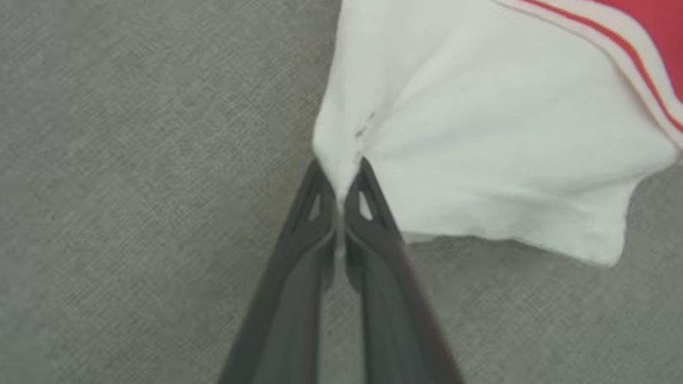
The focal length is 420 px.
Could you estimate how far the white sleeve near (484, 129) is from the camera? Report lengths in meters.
0.157 m
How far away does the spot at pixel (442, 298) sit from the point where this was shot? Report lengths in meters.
0.174 m
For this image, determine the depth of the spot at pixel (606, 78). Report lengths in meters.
0.168 m
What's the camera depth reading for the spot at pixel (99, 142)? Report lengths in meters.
0.169 m
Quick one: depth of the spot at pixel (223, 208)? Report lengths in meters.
0.169 m
